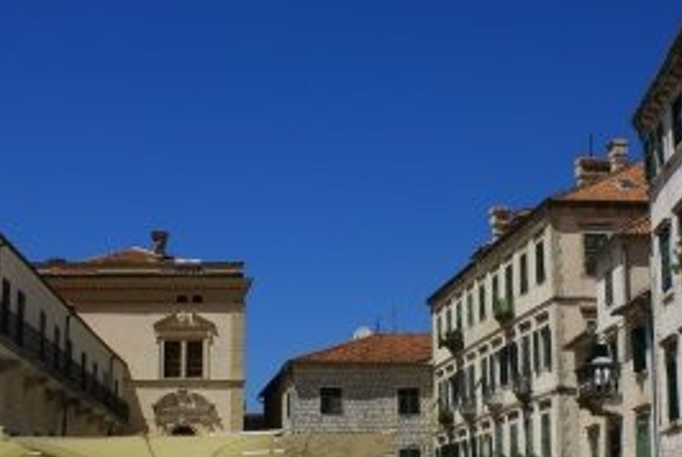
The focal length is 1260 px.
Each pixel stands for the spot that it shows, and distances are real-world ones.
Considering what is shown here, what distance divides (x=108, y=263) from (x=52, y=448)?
4262cm

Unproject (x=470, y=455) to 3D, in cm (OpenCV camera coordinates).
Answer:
(596, 1046, 5768)

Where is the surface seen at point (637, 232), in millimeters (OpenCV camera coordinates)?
(8877, 142, 38229)

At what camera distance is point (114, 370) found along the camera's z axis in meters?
55.3

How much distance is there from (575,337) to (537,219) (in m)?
5.50

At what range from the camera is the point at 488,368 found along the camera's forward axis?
5529cm

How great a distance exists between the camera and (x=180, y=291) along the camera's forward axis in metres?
58.3

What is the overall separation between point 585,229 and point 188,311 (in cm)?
1972

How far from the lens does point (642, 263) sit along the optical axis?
3823 centimetres

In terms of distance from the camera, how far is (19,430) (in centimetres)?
3704

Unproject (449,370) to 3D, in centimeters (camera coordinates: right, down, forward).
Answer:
(533, 698, 6159)

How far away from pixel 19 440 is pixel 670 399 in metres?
18.9

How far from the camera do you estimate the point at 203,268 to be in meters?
58.1

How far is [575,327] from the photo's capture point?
1828 inches

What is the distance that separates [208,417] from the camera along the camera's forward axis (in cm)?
5652

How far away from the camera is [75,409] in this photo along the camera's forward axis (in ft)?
151

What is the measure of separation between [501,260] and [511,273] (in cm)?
140
